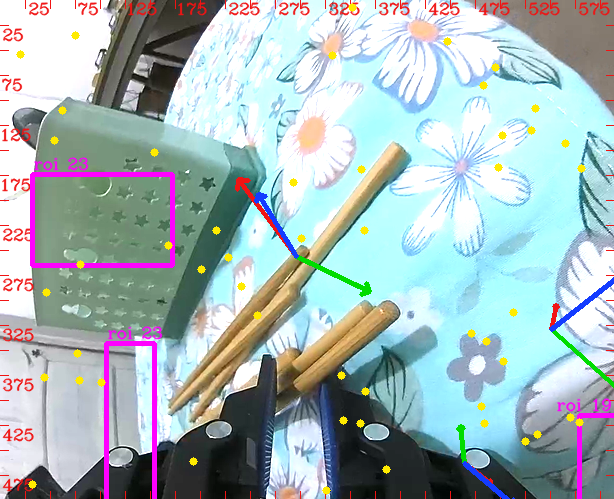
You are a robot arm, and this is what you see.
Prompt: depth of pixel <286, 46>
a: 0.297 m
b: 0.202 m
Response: b

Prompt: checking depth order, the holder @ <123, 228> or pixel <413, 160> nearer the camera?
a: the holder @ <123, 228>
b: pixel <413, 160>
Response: b

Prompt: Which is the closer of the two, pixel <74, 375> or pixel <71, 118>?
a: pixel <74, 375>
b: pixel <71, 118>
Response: b

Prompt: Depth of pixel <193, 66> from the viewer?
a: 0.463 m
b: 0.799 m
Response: a

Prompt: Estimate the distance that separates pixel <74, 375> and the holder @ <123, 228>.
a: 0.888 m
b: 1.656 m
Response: b

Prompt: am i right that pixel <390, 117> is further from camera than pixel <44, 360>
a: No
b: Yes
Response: a

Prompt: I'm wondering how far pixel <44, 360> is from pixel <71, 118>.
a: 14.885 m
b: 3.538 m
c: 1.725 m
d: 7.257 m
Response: c

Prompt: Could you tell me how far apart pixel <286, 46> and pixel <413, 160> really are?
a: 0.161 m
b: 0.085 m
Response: a

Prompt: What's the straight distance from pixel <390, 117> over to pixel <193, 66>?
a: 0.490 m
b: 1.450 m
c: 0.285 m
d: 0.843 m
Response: a

